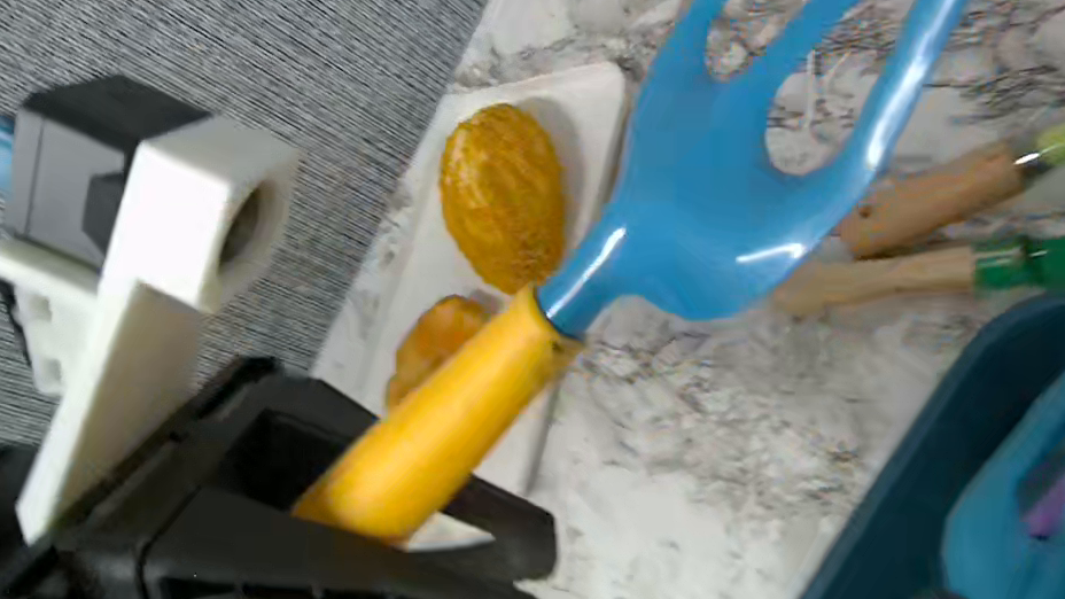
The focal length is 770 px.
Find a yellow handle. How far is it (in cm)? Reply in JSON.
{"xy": [406, 467], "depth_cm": 17.3}
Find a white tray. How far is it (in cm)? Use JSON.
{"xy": [574, 103], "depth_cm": 59.6}
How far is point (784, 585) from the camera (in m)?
0.345
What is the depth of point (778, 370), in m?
0.391
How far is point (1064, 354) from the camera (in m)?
0.264
